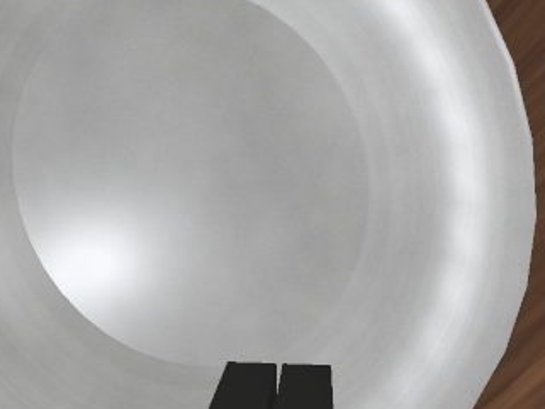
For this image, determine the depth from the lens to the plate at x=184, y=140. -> 201 millimeters.
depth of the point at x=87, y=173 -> 216 millimeters.
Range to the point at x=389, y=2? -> 157 millimeters.
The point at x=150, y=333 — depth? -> 222 millimeters.
